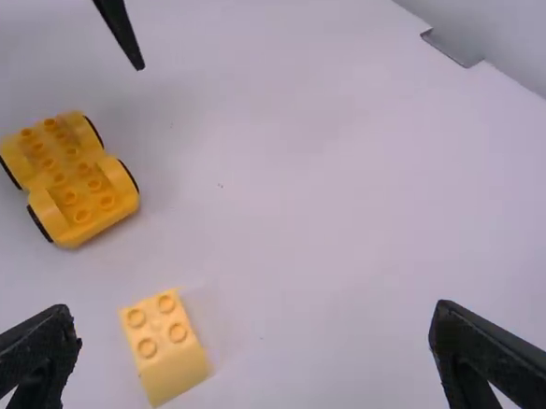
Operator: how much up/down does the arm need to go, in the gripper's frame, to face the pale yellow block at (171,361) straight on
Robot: Down 80 millimeters.
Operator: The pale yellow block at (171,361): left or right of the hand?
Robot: Left.
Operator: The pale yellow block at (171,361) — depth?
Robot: 177 millimeters.
